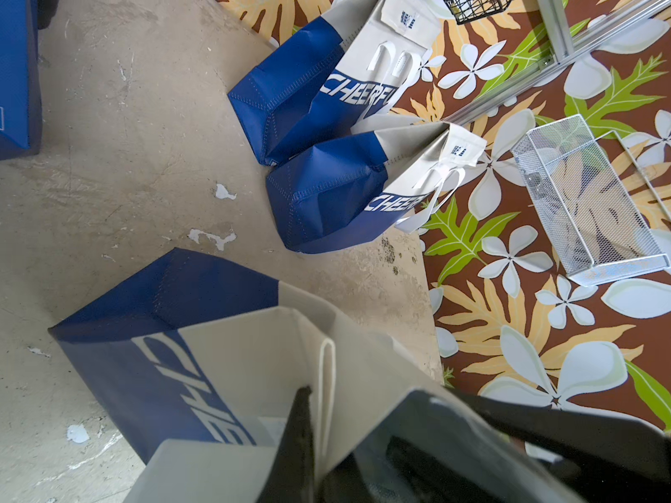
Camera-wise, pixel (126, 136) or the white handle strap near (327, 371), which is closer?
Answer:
The white handle strap near (327, 371)
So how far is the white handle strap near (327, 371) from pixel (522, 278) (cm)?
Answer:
70.0 cm
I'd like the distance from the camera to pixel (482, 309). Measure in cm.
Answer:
69.8 cm
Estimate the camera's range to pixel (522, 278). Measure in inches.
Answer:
25.7 in
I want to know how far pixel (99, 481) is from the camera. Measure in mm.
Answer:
225 mm
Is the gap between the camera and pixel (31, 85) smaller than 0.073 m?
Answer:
No
